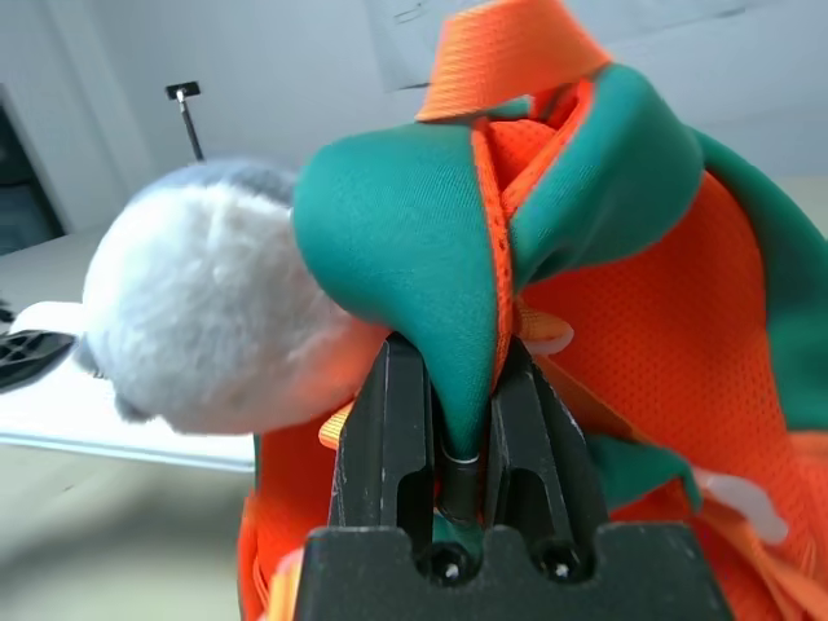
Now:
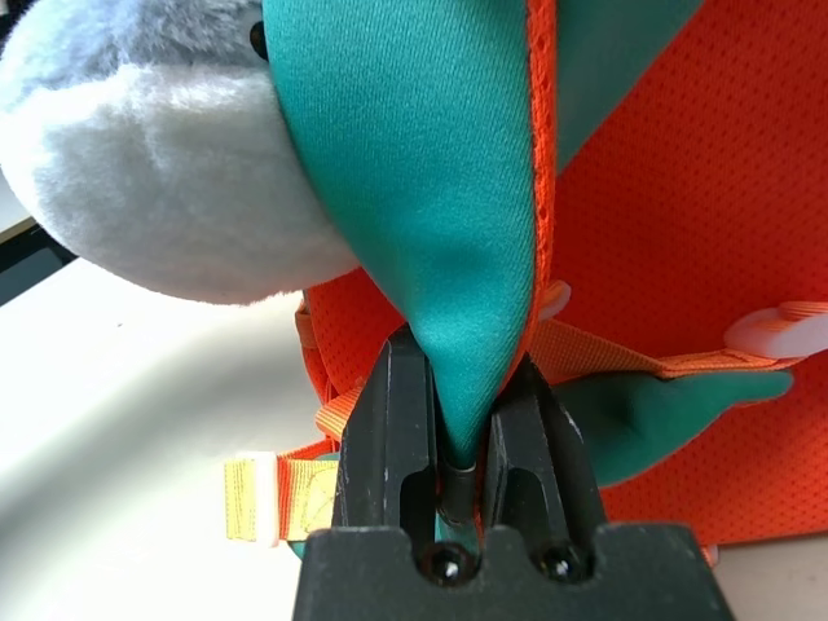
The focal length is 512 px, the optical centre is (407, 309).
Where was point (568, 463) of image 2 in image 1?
on the gripper
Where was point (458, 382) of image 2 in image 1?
moved
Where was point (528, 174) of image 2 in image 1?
moved
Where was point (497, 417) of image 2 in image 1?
on the gripper
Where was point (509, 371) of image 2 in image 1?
on the gripper
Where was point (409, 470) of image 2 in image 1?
on the gripper
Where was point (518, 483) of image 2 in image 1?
on the gripper
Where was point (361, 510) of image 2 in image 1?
on the gripper
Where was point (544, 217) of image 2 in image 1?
moved
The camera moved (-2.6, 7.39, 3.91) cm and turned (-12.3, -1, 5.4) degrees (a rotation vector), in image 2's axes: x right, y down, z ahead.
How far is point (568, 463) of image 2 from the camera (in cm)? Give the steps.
Same point in image 1: it moves with the camera, so can't triangulate
Estimated depth ≈ 7.9 cm
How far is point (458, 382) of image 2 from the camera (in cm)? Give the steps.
Same point in image 1: it moved, so can't triangulate
Estimated depth ≈ 9.1 cm
